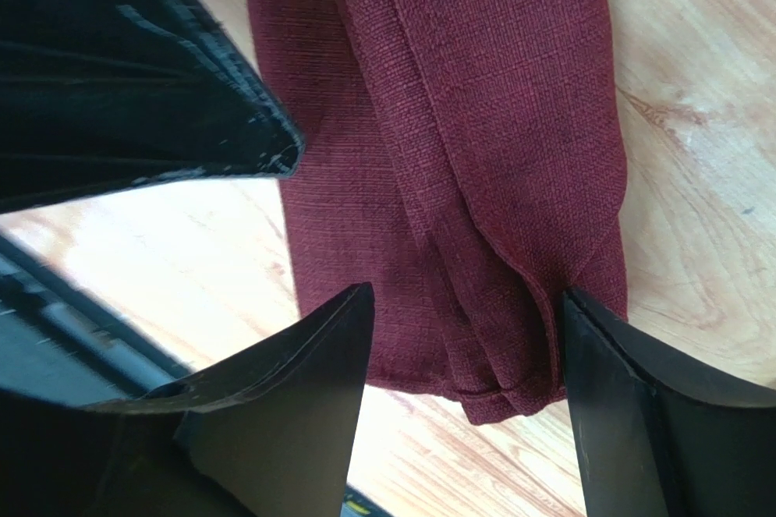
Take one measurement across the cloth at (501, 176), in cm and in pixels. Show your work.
Physical span ≈ 10.4 cm
Endpoints: (284, 201), (624, 163)
Apparent span = √((624 − 284)² + (201 − 163)²) = 342 px
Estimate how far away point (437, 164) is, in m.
0.138
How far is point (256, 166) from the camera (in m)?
0.126
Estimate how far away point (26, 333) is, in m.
0.230
